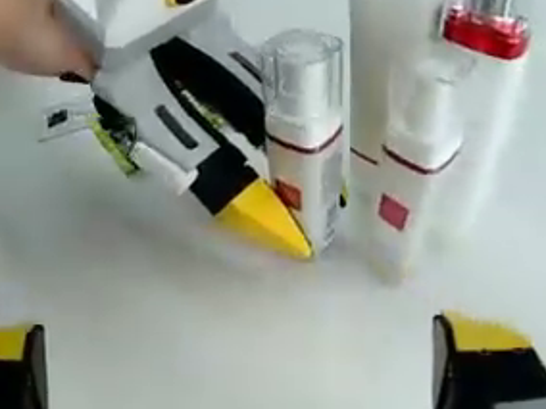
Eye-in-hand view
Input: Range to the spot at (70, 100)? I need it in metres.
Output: 0.376 meters
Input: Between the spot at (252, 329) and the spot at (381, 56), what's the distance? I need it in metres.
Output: 0.148 meters
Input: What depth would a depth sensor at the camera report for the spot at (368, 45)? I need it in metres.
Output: 0.184 meters
